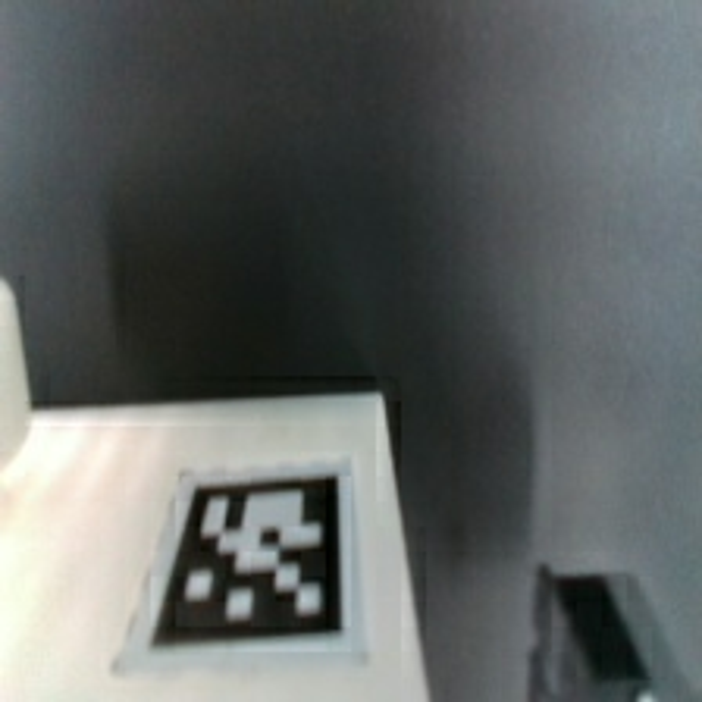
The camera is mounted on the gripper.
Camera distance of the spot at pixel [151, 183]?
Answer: About 80 millimeters
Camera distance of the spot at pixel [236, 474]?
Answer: About 75 millimeters
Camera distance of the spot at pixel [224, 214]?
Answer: About 81 millimeters
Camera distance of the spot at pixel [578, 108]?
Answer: About 80 millimeters
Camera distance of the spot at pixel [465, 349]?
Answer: About 86 millimeters
